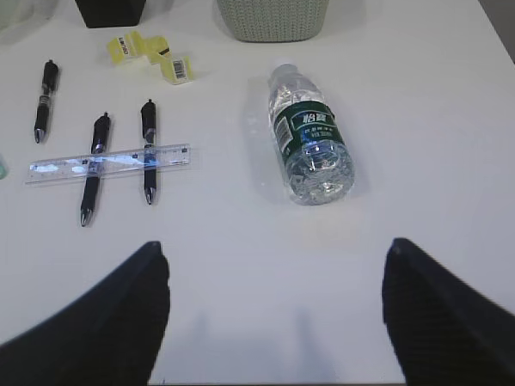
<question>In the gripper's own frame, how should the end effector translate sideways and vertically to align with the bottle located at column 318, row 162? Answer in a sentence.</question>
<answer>Move the gripper 43 millimetres to the right and 73 millimetres down.</answer>
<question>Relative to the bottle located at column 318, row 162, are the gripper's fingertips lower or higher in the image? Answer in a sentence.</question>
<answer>In the image, the gripper's fingertips appear lower than the bottle located at column 318, row 162.</answer>
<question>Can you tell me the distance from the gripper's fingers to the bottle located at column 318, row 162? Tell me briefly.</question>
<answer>About 239 millimetres.</answer>
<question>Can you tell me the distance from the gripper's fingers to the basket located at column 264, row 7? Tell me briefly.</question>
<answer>About 436 millimetres.</answer>
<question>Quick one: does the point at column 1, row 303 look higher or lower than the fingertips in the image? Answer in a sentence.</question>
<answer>In the image, the point at column 1, row 303 appears lower than the fingertips.</answer>
